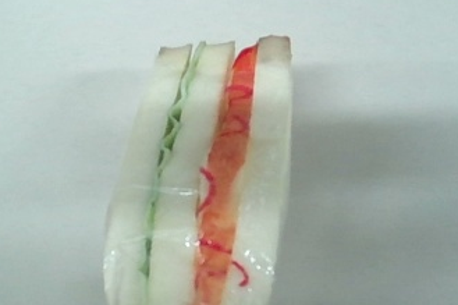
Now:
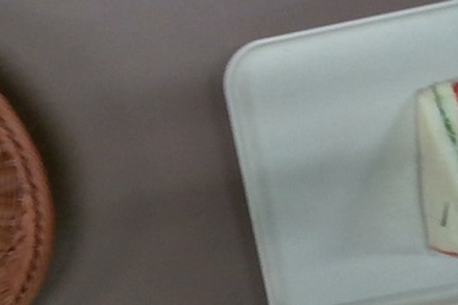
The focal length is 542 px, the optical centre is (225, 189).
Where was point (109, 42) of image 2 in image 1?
out of view
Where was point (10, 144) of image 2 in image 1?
out of view
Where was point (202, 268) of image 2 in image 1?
out of view
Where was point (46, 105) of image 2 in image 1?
out of view
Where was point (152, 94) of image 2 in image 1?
out of view
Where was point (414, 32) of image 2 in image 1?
out of view
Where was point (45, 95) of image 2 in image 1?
out of view
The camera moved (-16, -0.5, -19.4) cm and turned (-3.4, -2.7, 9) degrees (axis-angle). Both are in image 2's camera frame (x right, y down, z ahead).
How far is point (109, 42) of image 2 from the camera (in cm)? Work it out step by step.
In image 1: out of view, so can't triangulate
Estimated depth ≈ 41.8 cm
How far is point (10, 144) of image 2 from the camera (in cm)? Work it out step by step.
In image 1: out of view, so can't triangulate
Estimated depth ≈ 38.4 cm
